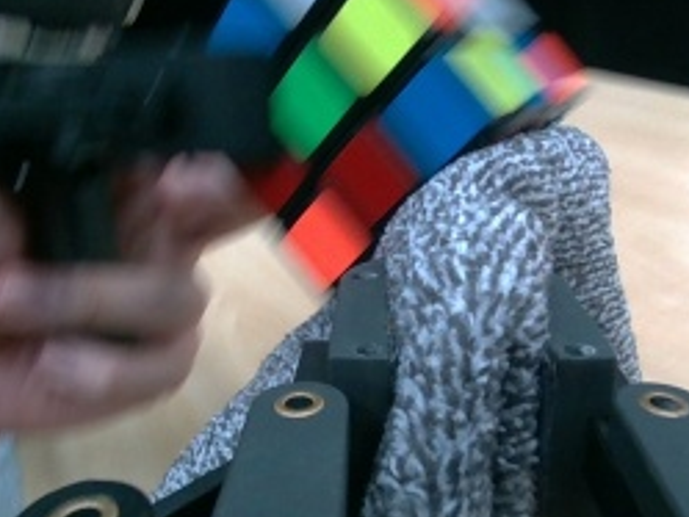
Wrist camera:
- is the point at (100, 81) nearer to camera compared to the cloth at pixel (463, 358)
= Nope
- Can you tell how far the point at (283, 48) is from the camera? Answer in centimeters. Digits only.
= 11.8
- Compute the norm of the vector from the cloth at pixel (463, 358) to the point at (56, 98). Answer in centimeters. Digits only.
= 10.5
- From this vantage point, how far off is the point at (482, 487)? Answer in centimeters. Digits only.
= 6.8
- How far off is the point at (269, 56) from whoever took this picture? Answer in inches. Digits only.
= 4.7
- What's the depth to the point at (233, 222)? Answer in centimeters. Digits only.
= 19.8
